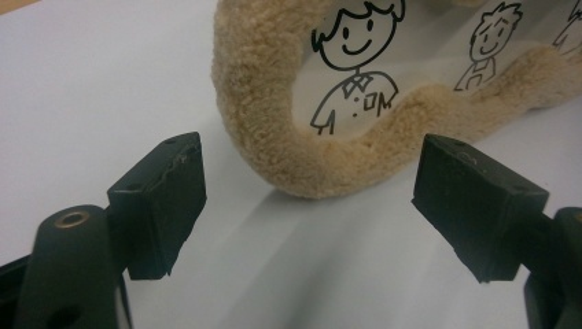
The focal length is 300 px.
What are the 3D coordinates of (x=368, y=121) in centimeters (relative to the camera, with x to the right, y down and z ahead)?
(4.1, -2.3, 15.7)

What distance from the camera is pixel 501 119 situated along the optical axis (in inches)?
7.34

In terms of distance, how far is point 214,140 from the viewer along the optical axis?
182mm

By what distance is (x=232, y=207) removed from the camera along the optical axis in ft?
0.511

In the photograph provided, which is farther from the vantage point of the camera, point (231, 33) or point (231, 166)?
point (231, 166)

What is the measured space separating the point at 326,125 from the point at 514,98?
12.7 cm

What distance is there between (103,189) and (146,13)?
7.25 inches

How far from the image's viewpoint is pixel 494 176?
77mm

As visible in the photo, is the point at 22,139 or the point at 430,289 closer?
the point at 430,289

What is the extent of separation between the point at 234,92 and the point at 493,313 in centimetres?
14.7

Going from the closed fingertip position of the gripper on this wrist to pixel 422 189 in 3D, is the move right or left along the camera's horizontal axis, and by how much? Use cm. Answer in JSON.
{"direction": "right", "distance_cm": 4.0}

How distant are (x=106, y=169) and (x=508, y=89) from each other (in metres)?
0.241

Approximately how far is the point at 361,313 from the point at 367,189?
64mm

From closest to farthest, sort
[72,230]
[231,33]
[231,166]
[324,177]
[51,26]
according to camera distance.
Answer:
[72,230] < [231,33] < [324,177] < [231,166] < [51,26]

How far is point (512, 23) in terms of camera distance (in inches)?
6.08

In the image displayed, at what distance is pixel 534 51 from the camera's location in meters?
0.174

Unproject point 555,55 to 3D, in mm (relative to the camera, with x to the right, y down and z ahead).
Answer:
(160, -66, 180)

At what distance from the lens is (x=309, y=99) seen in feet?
0.448

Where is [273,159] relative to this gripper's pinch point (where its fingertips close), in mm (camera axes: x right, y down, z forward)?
(-12, 2, 22)

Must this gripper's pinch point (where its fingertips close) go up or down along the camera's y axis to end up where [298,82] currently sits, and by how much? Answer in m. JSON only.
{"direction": "up", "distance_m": 0.031}

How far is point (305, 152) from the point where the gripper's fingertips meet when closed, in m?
0.029

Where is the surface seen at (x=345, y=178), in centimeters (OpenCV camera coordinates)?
(2.8, 0.7, 15.4)

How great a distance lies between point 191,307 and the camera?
0.127 m

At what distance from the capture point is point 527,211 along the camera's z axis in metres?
0.072

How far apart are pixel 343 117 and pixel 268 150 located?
0.152ft

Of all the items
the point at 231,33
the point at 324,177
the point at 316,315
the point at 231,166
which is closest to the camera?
the point at 231,33
